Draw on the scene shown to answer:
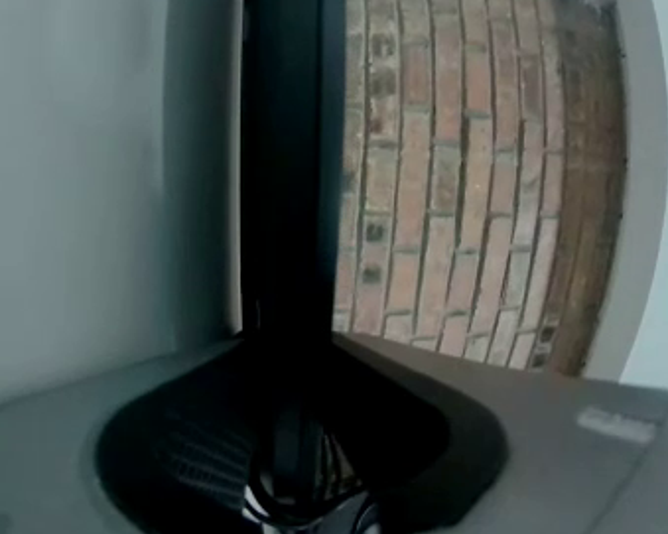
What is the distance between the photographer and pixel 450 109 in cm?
43.6

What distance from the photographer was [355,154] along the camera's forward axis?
452mm

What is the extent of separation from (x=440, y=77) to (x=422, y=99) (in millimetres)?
50

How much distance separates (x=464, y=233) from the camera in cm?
50.7

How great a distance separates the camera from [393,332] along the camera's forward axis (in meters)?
0.563

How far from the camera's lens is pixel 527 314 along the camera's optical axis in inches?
22.39

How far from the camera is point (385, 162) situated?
45.9 centimetres

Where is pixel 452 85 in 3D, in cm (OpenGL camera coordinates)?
(20.6, 28.5, -42.3)

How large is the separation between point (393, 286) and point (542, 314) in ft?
1.084

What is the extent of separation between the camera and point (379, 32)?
1.268ft

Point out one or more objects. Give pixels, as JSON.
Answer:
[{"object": "computer monitor", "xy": [294, 91]}]

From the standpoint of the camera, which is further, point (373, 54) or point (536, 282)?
point (536, 282)

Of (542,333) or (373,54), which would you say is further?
(542,333)

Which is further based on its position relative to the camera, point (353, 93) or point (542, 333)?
point (542, 333)

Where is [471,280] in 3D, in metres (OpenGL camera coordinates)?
(0.248, -0.031, -0.537)

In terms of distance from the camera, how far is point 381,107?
1.407ft

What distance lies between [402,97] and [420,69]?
0.188 feet

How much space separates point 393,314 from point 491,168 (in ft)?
0.999
